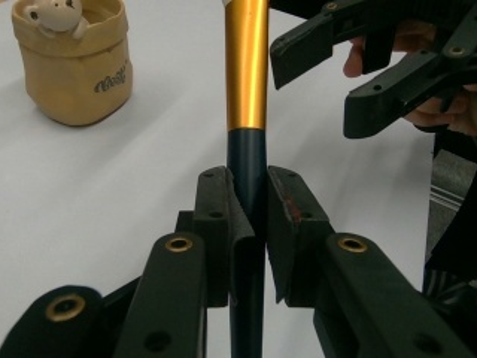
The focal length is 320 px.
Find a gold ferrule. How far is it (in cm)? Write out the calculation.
Pixel: (239, 84)
Edge pixels: (227, 65), (266, 65)
Apparent size = 266 − 227 = 39 px
Real size ≈ 1.1 cm
Depth = focal length × real size / apparent size = 320 × 1.1 / 39 = 9.0 cm
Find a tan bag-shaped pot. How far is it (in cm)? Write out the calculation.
Pixel: (79, 70)
Edge pixels: (24, 62), (130, 62)
Apparent size = 130 − 24 = 106 px
Real size ≈ 7.6 cm
Depth = focal length × real size / apparent size = 320 × 7.6 / 106 = 22.9 cm
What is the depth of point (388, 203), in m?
0.249
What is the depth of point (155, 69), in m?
0.332
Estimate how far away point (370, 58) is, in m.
0.202
